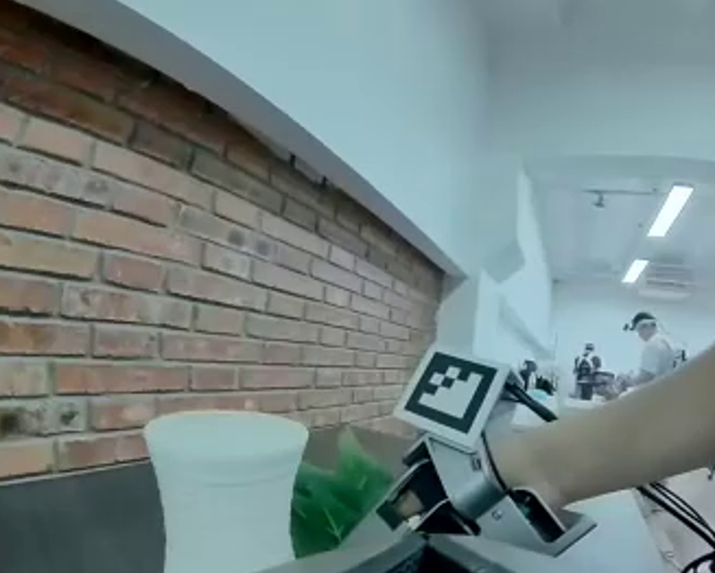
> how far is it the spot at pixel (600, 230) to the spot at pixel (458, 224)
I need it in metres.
3.37
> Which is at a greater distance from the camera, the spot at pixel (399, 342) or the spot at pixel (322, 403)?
spot at pixel (399, 342)
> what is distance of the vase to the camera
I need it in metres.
0.09
